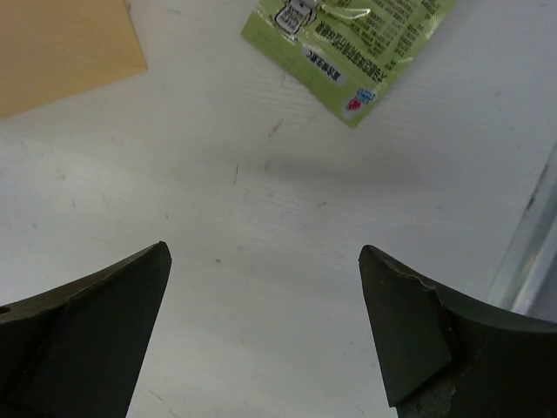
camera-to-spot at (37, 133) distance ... 26.0 centimetres
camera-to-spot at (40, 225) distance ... 28.6 centimetres
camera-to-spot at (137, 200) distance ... 26.0 centimetres
